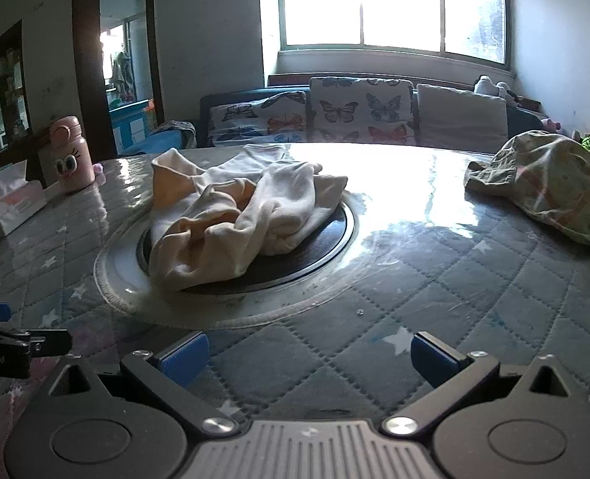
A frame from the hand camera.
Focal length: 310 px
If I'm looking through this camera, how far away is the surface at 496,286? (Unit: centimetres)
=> 21.8 centimetres
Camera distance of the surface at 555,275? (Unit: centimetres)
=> 22.1 centimetres
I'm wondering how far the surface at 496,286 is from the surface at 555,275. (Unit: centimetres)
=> 8.4 centimetres
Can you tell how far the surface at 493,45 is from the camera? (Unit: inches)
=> 77.9 inches
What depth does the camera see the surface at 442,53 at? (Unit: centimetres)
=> 213.3 centimetres
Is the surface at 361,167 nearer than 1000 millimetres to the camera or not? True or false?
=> true
